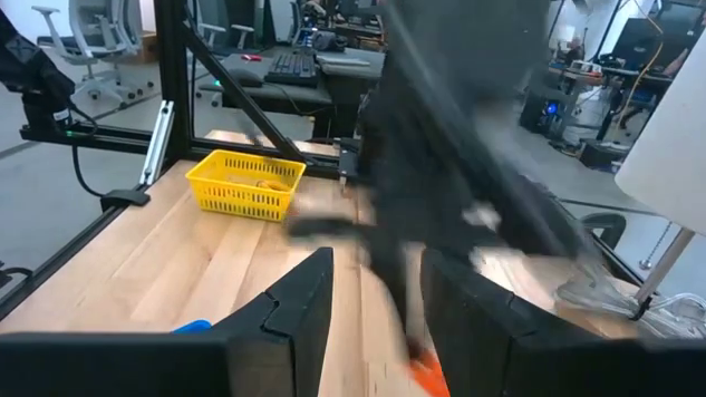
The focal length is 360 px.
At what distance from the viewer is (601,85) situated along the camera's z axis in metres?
4.157

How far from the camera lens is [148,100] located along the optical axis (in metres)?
3.484

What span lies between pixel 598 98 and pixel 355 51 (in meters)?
4.205

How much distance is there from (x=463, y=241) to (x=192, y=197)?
491mm

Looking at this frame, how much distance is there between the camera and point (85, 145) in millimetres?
666

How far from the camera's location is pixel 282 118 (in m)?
1.000

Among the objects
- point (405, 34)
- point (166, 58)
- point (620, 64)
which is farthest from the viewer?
point (620, 64)

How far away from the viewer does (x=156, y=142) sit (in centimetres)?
59.5

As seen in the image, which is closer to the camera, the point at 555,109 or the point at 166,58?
the point at 166,58

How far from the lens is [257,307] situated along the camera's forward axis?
0.217ft

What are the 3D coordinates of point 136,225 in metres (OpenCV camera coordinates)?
(-0.289, 0.036, 0.475)

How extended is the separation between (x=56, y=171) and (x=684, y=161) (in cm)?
282.9

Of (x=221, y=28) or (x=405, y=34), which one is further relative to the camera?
(x=221, y=28)

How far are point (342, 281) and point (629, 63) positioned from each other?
4.937m

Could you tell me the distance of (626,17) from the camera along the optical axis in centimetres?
396.7

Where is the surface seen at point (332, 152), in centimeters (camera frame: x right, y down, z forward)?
(-4.4, -10.0, 78.5)

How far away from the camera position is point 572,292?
0.428 metres

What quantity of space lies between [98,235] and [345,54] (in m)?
0.891

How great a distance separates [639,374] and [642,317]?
0.469 metres

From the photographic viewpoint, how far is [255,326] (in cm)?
5.9

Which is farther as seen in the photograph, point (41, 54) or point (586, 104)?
point (586, 104)

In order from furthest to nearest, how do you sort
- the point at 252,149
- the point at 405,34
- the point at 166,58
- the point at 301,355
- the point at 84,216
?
1. the point at 84,216
2. the point at 252,149
3. the point at 166,58
4. the point at 405,34
5. the point at 301,355

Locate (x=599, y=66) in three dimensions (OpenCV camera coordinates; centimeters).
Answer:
(284.4, -152.5, 414.8)
